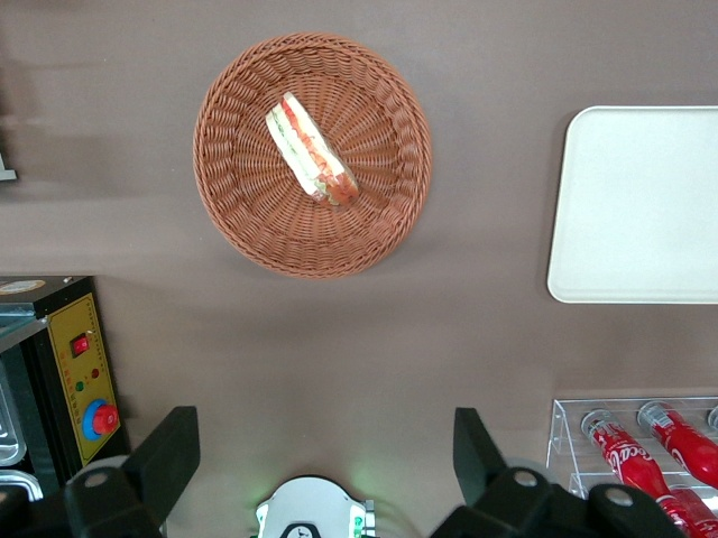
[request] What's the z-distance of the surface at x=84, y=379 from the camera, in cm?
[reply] About 61.3 cm
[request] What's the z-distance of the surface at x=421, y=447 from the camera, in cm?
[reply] About 71.3 cm
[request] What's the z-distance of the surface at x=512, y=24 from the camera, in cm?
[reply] About 53.0 cm
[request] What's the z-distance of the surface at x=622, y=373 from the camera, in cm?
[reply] About 66.3 cm
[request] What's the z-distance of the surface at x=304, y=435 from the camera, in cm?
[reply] About 71.4 cm
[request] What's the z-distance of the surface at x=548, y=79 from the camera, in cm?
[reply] About 54.7 cm
